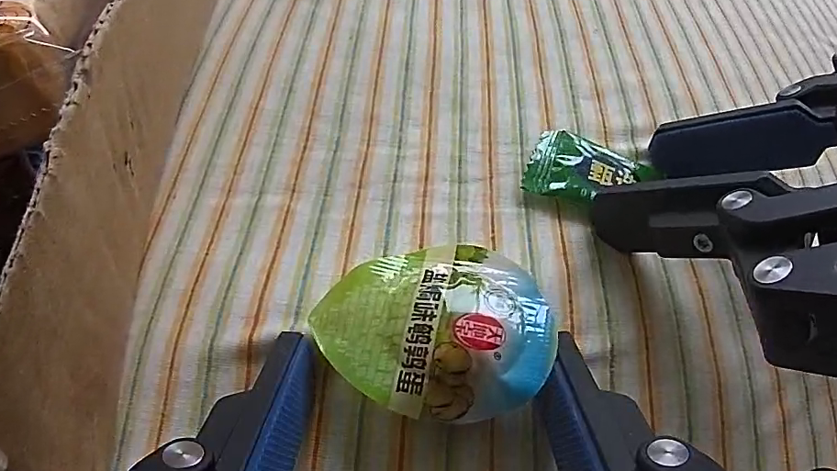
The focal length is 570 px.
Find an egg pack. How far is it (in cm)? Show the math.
Position in the image: (436, 330)
Edges: (327, 361), (551, 314)
Span in the image = √((551 − 327)² + (361 − 314)²) = 229 px
True span ≈ 4.6 cm
Distance from the camera = focal length × true span / span in the image = 570 × 4.6 / 229 = 11.4 cm
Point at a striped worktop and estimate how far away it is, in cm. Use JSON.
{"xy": [436, 31], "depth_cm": 19.8}
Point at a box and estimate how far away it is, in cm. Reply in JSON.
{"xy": [106, 178], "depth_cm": 10.3}
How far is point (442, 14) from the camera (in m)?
0.205
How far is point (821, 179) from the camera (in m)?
0.167
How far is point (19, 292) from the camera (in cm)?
6.6
